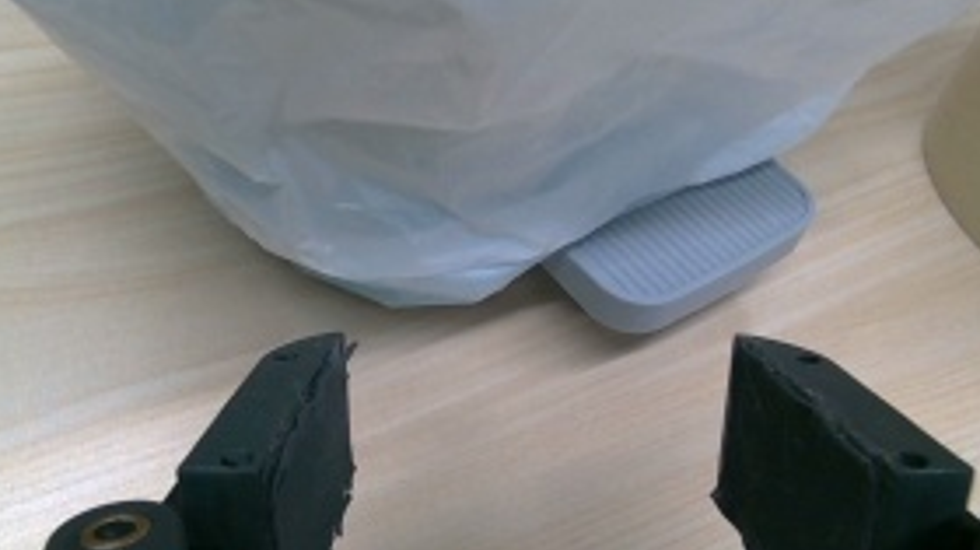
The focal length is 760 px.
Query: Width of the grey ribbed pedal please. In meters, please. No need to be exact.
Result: 0.03 m
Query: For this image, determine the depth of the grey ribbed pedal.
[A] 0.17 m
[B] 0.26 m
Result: A
